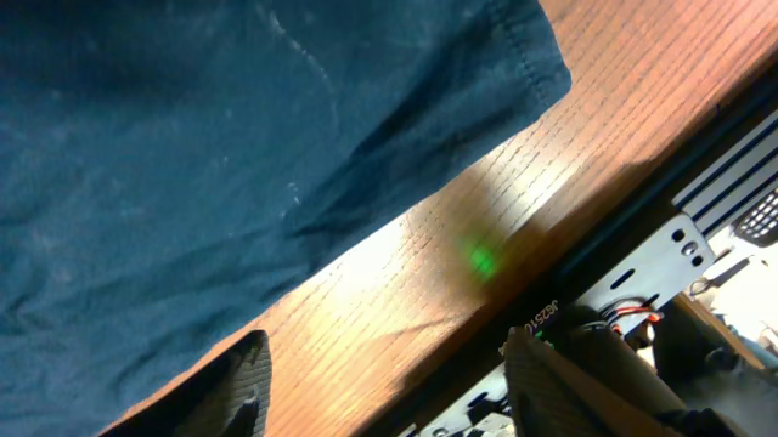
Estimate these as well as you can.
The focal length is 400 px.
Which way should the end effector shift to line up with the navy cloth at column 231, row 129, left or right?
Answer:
left
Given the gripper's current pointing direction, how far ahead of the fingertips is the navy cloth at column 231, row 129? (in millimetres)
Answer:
66
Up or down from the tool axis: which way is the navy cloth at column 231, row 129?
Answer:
up
